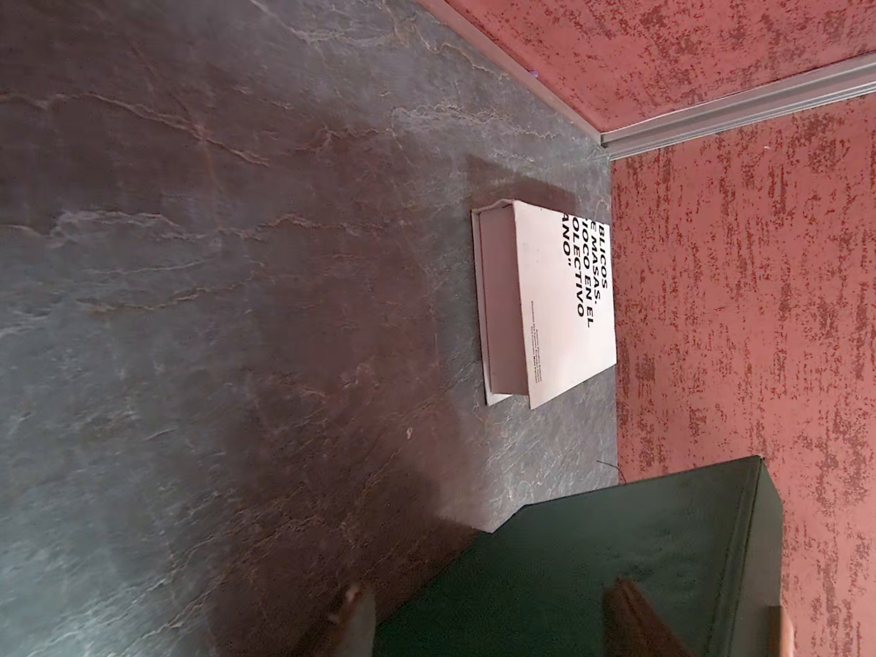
How far is the white book from the end of the gripper fingers, in centimeters? Reply in plain English.
The white book sits 30.2 cm from the gripper's fingertips.
